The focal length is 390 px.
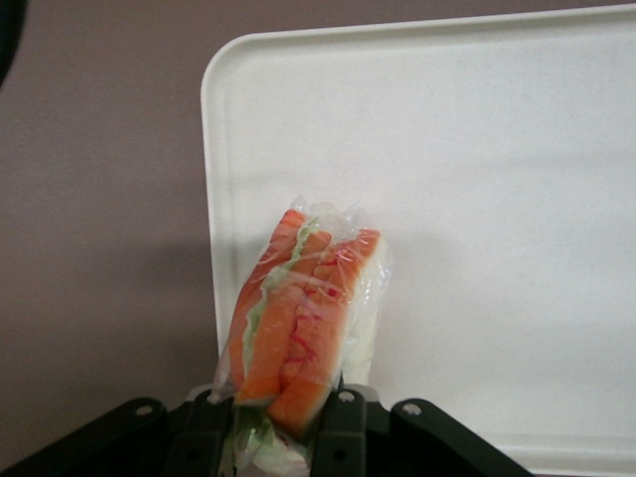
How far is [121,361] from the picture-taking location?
0.269m

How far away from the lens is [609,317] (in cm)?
22.9

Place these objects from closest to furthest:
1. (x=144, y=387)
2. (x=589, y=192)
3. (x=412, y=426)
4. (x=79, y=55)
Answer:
(x=412, y=426)
(x=589, y=192)
(x=79, y=55)
(x=144, y=387)

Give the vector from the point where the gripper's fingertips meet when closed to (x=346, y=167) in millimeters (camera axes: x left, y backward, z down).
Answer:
(-28, -69, -98)

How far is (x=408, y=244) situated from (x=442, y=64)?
106 millimetres

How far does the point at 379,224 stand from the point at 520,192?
0.276ft

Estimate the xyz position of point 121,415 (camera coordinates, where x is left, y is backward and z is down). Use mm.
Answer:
(55, -106, 48)

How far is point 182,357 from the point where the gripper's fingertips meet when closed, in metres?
0.133

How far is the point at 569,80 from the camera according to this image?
214mm

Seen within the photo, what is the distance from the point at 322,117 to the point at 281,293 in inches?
5.38

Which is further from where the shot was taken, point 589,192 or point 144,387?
point 144,387

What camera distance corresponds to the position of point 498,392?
242 millimetres

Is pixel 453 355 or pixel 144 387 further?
pixel 144 387

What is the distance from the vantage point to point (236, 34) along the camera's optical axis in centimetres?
23.1

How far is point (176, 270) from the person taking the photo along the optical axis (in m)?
0.256

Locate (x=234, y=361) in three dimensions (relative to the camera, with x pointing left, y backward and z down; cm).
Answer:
(2.9, -12.7, 3.9)

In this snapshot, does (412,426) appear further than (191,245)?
No

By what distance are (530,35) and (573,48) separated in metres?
0.025

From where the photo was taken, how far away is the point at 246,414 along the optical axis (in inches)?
4.66

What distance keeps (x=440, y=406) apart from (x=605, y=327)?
11.0cm

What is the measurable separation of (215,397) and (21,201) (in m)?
0.237

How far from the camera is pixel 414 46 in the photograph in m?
0.220

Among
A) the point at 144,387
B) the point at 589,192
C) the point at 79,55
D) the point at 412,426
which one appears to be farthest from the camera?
the point at 144,387

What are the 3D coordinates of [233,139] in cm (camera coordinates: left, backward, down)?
(5.4, -23.7, -6.4)

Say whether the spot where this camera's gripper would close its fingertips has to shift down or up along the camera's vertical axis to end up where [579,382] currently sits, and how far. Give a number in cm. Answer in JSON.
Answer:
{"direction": "down", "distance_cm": 3.3}

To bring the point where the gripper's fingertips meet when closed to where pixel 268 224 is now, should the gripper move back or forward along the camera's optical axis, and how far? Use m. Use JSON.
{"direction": "forward", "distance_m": 0.079}

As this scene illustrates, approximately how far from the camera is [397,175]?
0.230m
